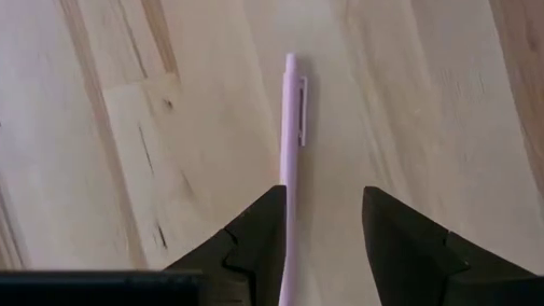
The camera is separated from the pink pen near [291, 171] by 187 mm.
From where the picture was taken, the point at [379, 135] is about 186 mm away.
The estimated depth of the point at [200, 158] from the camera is 193 mm.
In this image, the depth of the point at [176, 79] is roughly 193 mm.
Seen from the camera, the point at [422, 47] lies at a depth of 185 mm.
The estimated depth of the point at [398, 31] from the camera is 186 mm.
